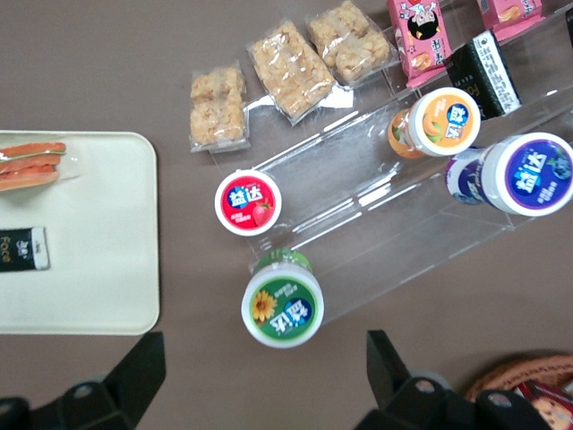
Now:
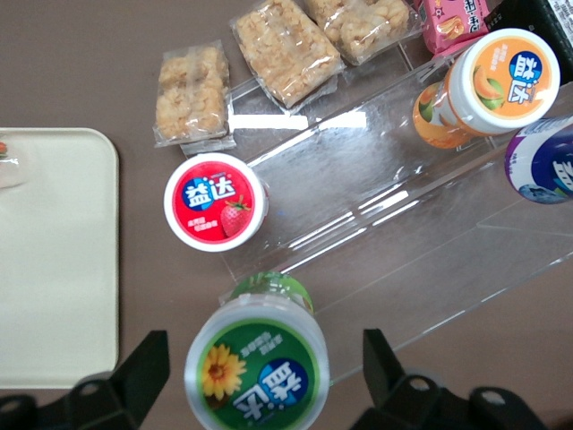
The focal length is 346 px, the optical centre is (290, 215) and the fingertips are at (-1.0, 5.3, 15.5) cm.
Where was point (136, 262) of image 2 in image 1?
[171, 239]
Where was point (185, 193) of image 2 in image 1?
[229, 197]
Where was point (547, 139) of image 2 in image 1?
[466, 165]
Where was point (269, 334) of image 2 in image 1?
[290, 285]
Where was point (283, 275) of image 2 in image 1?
[293, 251]
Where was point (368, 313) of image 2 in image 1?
[349, 276]
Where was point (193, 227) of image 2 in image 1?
[234, 219]
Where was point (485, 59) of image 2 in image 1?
[431, 108]
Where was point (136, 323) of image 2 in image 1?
[173, 285]
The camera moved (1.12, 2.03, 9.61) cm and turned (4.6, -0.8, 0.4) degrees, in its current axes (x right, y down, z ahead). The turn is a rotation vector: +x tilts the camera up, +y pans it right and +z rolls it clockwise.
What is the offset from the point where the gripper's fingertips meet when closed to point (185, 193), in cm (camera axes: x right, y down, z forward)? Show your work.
Match in image 1: (229, 197)
Lens distortion: small
With the camera's turn undone = (229, 197) rotated by (-4.6, 0.8, -0.4) degrees = (234, 225)
Disparity in x = 234 - 185 = 49 px
Pixels from centre = 234 - 290 = -56 px
Depth = (focal length * move right - pixels from centre * move ahead) / disparity = (346 * 1.12 - (-56) * 9.61) / 49 = (387.52 - (-538.16)) / 49 = 925.68 / 49 = 18.9 cm
Right of the camera = (x - centre x) * depth / focal length = (185 - 290) * 18.9 / 346 = -5.7 cm
Down from the camera = (y - centre y) * depth / focal length = (193 - 215) * 18.9 / 346 = -1.2 cm
From the fingertips = (right, down, depth) - fingertips = (-5.7, -1.2, 18.9) - (-1.0, 5.3, 15.5) = (-4.7, -6.5, 3.4) cm
Between the fingers? no
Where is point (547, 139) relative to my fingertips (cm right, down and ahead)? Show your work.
Match in image 1: (466, 165)
Lens distortion: small
With the camera's turn undone = (466, 165) rotated by (-4.6, 0.8, -0.4) degrees = (470, 192)
Disparity in x = 470 - 547 = -77 px
Pixels from centre = 470 - 290 = 180 px
Depth = (focal length * move right - pixels from centre * move ahead) / disparity = (346 * 1.12 - 180 * 9.61) / (-77) = (387.52 - 1729.8) / (-77) = -1342.28 / (-77) = 17.4 cm
Right of the camera ~ 13.1 cm
Down from the camera ~ -3.9 cm
From the fingertips = (right, down, depth) - fingertips = (13.1, -3.9, 17.4) - (-1.0, 5.3, 15.5) = (14.1, -9.2, 1.9) cm
Between the fingers? no
